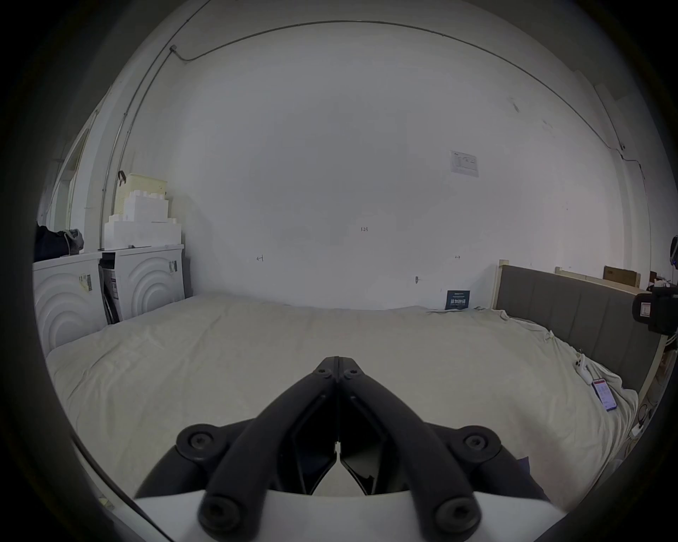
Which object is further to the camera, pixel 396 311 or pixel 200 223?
pixel 200 223

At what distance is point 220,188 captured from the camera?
3.777ft

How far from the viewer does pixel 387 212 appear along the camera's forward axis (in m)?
1.112

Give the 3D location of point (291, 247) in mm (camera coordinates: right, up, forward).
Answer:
(-287, 143, 1174)

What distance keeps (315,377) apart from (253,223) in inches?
49.56

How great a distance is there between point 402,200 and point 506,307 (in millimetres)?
914

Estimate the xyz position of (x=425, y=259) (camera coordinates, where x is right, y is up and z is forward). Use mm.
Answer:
(515, 71, 1133)

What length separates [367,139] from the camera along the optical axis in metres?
1.055

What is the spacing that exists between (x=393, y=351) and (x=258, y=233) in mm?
1019

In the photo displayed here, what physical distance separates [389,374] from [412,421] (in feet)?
1.745

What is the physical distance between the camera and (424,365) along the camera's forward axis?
21.51 inches

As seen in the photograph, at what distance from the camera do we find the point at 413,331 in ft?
2.612

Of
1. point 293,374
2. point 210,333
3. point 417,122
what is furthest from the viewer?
point 417,122

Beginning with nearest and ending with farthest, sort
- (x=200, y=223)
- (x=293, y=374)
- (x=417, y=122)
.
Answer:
(x=293, y=374) → (x=417, y=122) → (x=200, y=223)

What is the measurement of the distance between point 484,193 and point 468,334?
0.948 meters

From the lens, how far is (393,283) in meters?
1.162

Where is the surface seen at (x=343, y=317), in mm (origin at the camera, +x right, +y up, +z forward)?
(17, -226, 961)

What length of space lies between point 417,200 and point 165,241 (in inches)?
63.75

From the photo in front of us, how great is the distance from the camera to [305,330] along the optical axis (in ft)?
2.576

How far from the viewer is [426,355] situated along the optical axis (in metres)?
0.600

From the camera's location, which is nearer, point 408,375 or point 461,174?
point 408,375

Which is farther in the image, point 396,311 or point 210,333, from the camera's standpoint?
point 396,311

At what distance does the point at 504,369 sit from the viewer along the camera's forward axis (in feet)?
1.465
